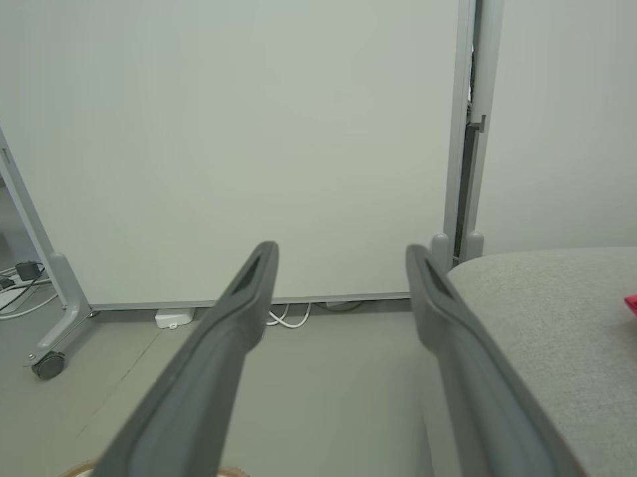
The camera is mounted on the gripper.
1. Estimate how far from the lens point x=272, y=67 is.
Roughly 0.608 m.
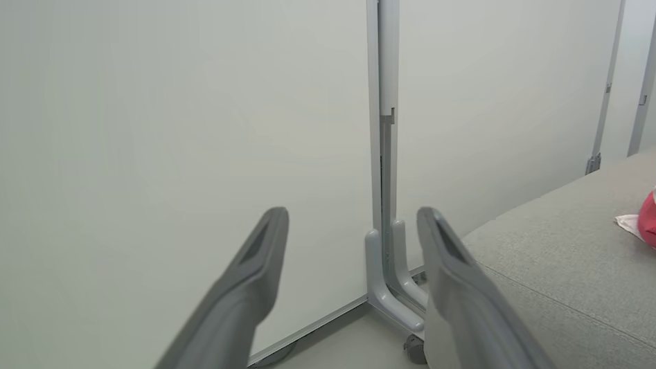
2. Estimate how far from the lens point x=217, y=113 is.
Roughly 0.515 m.
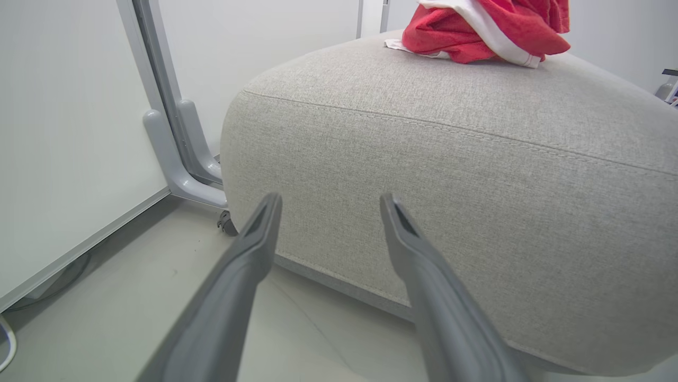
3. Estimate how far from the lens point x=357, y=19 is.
Roughly 1.242 m.
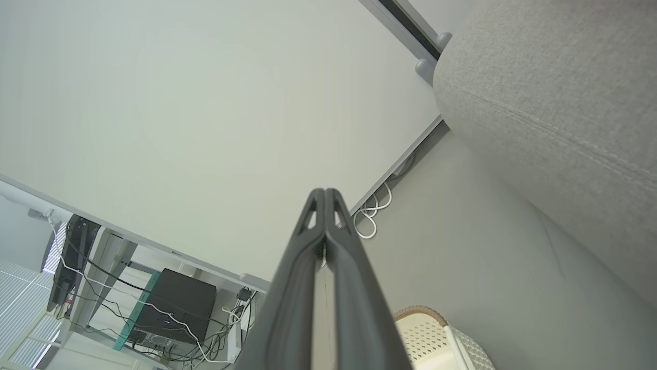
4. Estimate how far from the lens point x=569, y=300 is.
Roughly 0.370 m.
